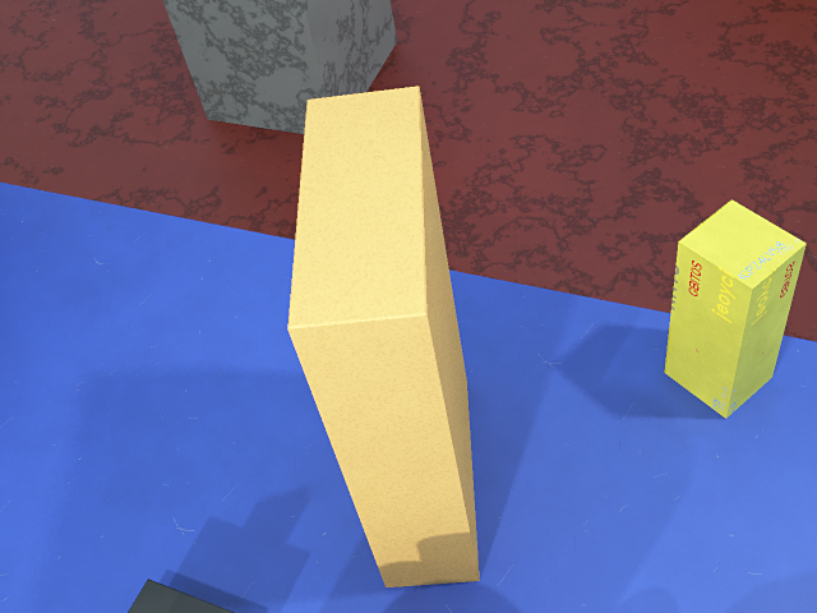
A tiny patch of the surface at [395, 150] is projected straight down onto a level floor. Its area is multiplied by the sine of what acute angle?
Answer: 90°
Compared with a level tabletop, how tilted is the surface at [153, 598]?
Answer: 0°
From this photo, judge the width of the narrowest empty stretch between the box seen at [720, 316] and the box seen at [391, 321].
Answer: 5.2 inches
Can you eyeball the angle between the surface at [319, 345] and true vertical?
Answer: 0°
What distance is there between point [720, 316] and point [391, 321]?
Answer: 10.1 inches
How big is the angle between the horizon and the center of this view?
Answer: 50°
